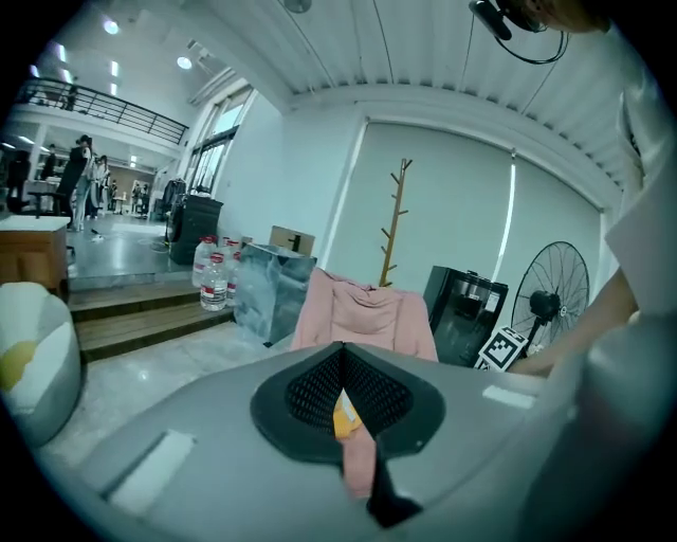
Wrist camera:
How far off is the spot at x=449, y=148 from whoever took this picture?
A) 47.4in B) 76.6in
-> A
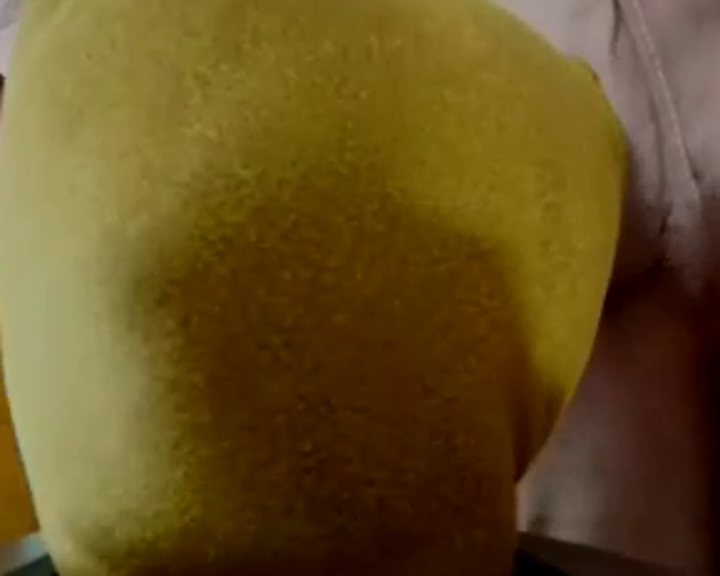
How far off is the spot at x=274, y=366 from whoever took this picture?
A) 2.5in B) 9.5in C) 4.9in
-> A
